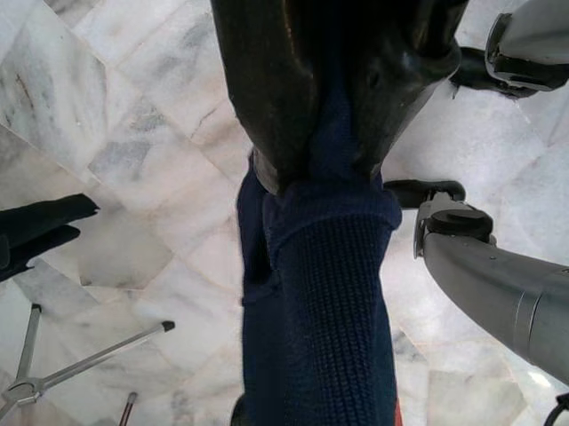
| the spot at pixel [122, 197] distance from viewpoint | 88.2 centimetres |
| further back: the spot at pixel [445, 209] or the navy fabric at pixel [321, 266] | the spot at pixel [445, 209] |
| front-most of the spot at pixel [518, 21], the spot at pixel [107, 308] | the spot at pixel [518, 21] |
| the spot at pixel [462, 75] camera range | 64.7 centimetres |
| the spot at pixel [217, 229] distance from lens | 87.6 centimetres |
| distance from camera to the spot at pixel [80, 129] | 84.3 centimetres |
